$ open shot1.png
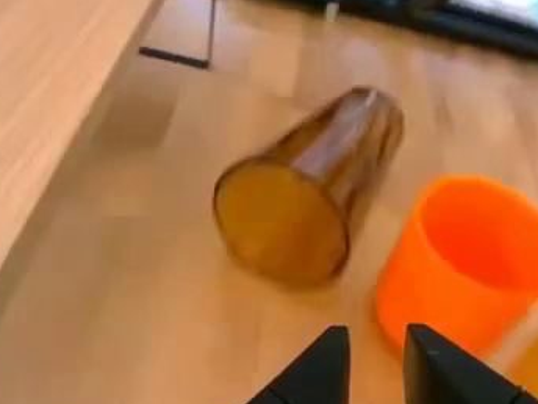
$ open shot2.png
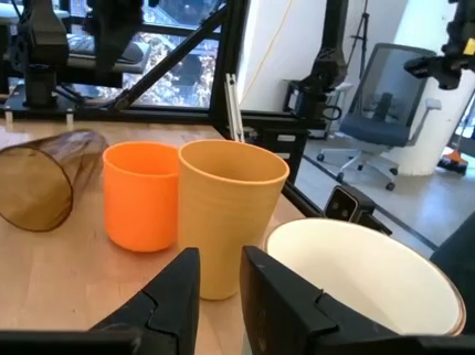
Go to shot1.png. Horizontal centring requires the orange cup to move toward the left.
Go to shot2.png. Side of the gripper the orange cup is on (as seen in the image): left
